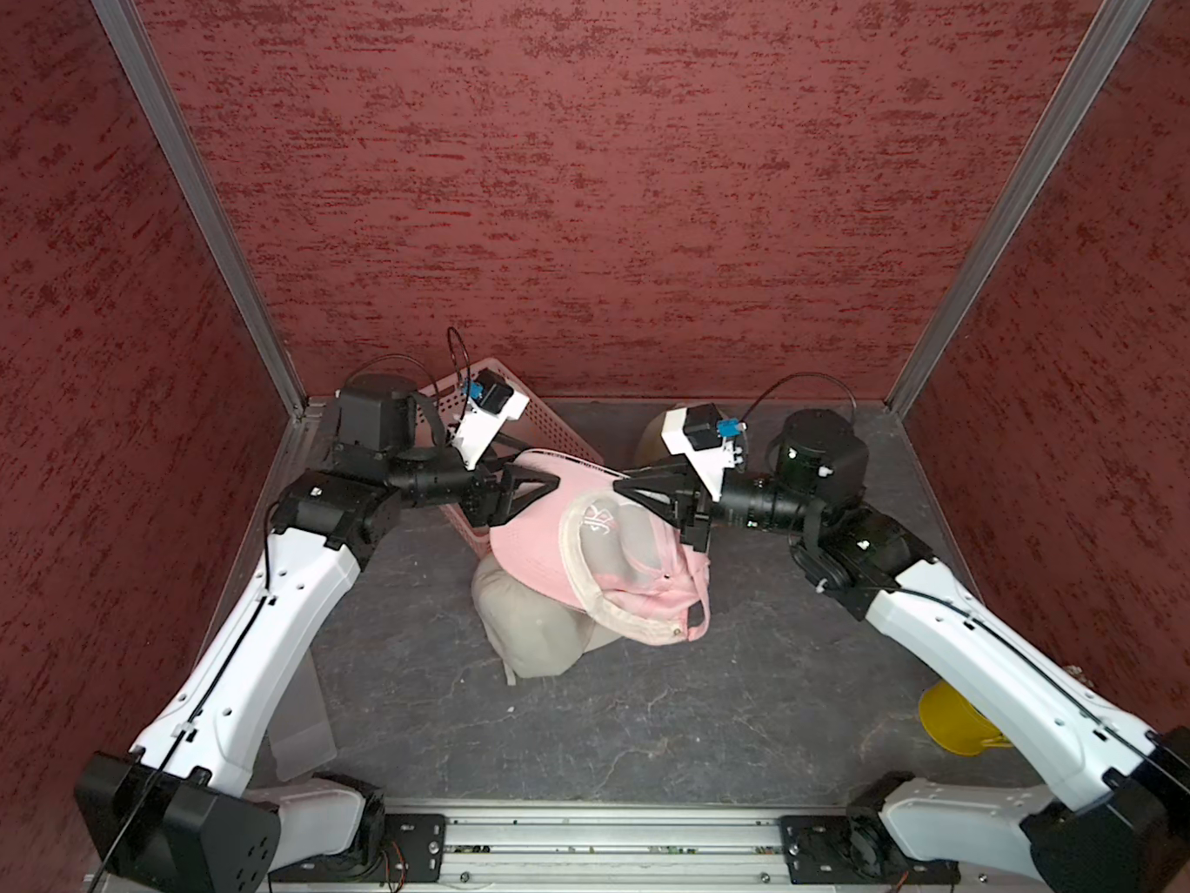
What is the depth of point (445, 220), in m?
0.971
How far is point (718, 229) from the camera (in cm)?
98.4
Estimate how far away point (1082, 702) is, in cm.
43.3
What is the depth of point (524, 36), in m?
0.779
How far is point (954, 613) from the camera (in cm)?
48.4
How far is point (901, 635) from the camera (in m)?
0.511
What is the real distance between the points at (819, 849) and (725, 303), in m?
0.811
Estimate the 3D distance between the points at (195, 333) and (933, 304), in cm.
120.7
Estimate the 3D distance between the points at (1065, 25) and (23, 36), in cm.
118.8
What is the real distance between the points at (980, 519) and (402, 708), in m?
0.955
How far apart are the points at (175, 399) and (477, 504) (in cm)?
55.5
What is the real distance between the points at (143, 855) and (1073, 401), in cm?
110.4
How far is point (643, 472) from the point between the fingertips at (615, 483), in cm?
3.5
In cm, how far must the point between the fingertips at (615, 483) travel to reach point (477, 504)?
14.3
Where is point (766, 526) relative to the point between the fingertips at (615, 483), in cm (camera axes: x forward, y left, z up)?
-5.6, -13.9, -3.8
